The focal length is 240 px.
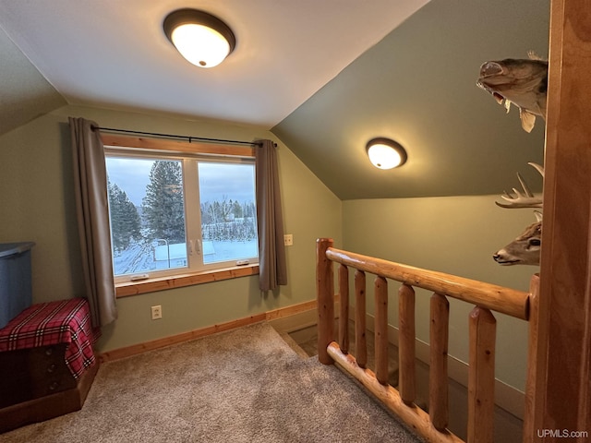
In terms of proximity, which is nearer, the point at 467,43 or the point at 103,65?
the point at 467,43

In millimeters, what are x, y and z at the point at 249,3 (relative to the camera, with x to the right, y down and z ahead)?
(-199, -950, 1044)

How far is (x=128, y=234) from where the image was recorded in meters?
2.21

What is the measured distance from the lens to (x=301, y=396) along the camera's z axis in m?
1.56

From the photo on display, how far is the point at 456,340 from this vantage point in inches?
84.4

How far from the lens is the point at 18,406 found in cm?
141

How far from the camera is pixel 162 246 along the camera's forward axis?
2350 mm

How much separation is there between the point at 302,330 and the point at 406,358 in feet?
6.28

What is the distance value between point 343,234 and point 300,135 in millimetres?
1488

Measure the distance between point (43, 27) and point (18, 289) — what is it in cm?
160

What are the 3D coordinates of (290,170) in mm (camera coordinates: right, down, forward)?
(-61, -614, 2875)

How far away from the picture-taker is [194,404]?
1.56 meters

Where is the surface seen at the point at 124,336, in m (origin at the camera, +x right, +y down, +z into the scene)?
(-1.52, 1.02, 2.13)

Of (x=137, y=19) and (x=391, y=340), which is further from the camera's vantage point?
(x=391, y=340)

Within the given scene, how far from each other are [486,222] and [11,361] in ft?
10.8

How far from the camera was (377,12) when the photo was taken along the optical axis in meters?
1.09

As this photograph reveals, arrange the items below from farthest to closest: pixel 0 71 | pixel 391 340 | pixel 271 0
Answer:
1. pixel 391 340
2. pixel 0 71
3. pixel 271 0

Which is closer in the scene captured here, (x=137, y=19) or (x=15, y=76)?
(x=137, y=19)

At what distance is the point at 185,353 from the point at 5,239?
1599 mm

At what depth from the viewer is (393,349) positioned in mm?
2697

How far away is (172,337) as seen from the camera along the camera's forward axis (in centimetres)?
231

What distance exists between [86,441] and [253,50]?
2373 millimetres

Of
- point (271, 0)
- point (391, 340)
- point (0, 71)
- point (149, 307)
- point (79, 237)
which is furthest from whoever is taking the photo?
point (391, 340)
